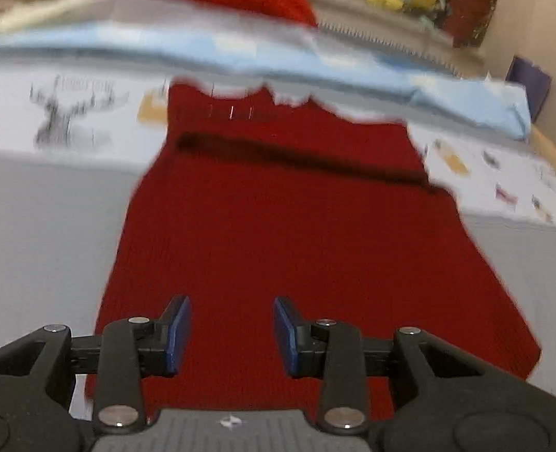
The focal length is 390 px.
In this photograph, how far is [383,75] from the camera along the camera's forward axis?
102.1 centimetres

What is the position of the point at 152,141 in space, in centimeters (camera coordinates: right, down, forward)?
(-18.6, -12.5, 54.7)

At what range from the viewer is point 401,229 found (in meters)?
0.510

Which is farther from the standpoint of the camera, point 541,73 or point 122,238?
point 541,73

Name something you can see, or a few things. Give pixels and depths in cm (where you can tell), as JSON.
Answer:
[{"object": "dark red knitted garment", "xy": [287, 238]}, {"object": "white printed strip", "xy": [2, 114], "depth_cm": 49.9}]

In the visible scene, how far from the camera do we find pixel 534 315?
0.478 meters

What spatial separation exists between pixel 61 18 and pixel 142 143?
21.12 inches

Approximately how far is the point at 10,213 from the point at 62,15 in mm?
653

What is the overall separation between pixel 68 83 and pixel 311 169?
48.4 centimetres

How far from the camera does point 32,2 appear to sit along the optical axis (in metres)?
0.750

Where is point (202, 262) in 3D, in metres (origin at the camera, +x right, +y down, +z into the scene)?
(-0.077, 0.038, 0.391)

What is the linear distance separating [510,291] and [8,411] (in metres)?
0.612

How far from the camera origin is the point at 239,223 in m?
0.445

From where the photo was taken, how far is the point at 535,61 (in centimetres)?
141.2

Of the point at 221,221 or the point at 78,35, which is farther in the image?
the point at 78,35

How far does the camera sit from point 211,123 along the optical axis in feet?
1.895

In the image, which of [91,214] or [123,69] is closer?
[91,214]

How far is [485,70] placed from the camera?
1.591 m
